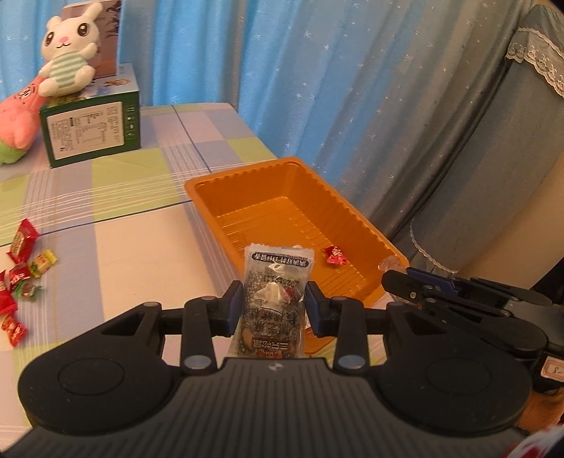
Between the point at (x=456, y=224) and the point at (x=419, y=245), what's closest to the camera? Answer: the point at (x=456, y=224)
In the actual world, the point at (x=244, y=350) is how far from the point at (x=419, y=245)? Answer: approx. 1.217 meters
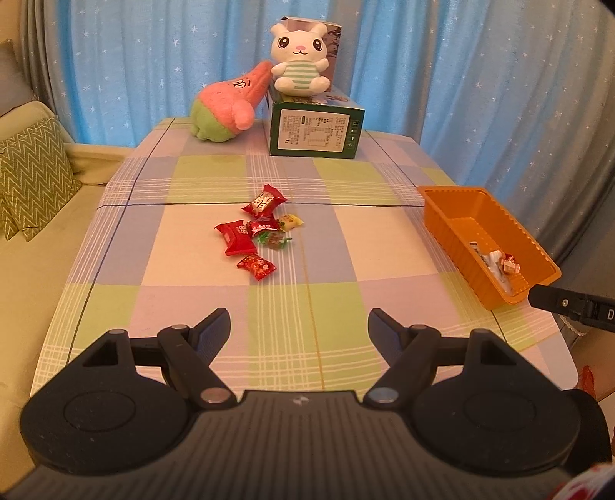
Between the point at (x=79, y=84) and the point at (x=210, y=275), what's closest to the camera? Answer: the point at (x=210, y=275)
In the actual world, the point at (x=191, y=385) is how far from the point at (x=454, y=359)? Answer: approx. 0.084 meters
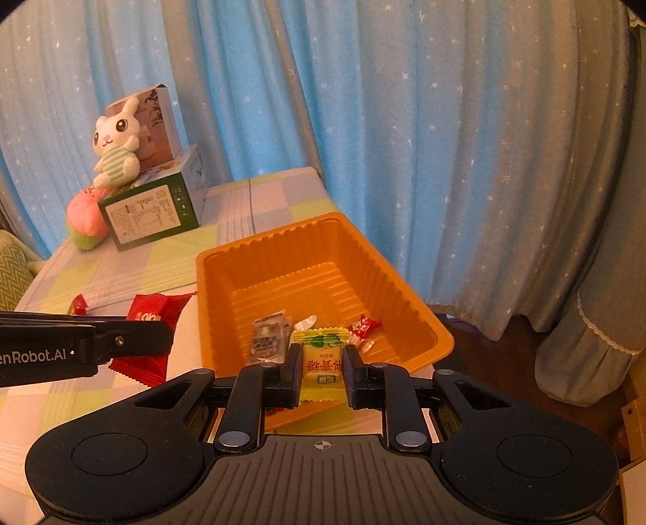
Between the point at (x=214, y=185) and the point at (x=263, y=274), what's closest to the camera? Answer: the point at (x=263, y=274)
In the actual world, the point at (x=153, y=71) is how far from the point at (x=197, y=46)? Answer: approx. 0.200 meters
